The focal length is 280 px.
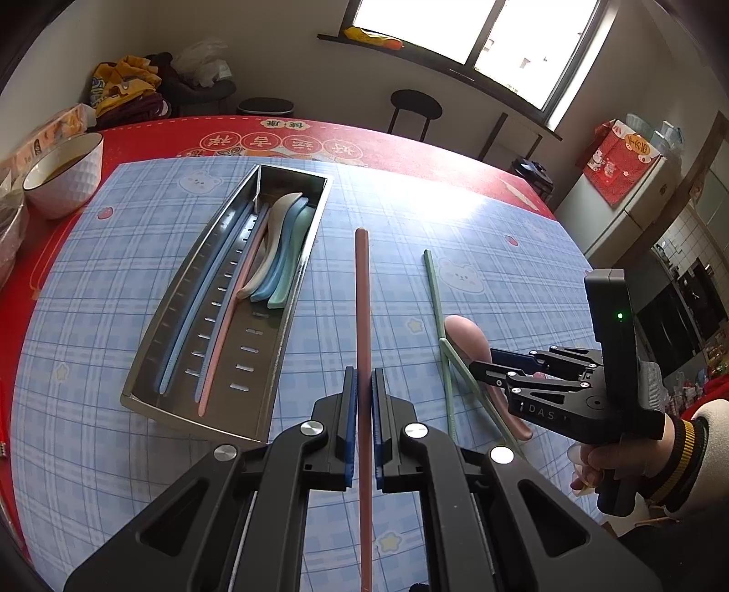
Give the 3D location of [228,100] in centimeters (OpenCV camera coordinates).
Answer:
(-57.7, -87.6, 87.7)

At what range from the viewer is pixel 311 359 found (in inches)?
8.36

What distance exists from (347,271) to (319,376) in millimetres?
113

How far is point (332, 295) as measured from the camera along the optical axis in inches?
9.99

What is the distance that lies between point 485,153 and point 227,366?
1691 millimetres

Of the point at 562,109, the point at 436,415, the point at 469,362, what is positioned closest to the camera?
the point at 436,415

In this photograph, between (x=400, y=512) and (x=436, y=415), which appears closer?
(x=400, y=512)

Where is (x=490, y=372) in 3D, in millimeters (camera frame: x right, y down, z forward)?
(109, 60, 217)

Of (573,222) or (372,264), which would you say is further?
(573,222)

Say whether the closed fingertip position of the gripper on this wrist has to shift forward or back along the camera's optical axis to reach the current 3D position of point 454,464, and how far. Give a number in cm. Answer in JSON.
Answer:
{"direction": "back", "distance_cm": 7.2}

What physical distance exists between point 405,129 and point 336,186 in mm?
1078

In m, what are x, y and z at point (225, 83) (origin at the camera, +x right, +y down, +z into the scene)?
(-0.507, -0.815, 0.708)

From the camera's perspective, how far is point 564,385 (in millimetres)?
156

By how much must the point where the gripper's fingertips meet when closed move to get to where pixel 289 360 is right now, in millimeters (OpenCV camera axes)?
(-55, 9, 76)

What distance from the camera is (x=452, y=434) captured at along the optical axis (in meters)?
0.204

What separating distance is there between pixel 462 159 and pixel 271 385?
681mm

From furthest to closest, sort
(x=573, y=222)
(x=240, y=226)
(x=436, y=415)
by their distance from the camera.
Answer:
(x=573, y=222)
(x=240, y=226)
(x=436, y=415)

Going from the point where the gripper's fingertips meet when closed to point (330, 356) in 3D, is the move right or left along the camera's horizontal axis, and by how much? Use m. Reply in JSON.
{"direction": "left", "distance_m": 0.025}

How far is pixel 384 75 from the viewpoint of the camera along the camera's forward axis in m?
0.941

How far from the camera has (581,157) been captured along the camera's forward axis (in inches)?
53.53

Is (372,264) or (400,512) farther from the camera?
(372,264)

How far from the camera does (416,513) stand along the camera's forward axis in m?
0.160

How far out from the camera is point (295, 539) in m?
0.041

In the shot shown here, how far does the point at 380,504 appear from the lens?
159 millimetres

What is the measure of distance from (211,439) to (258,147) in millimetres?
424

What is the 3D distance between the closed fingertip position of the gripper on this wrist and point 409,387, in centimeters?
10.5

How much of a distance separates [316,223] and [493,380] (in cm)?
20.7
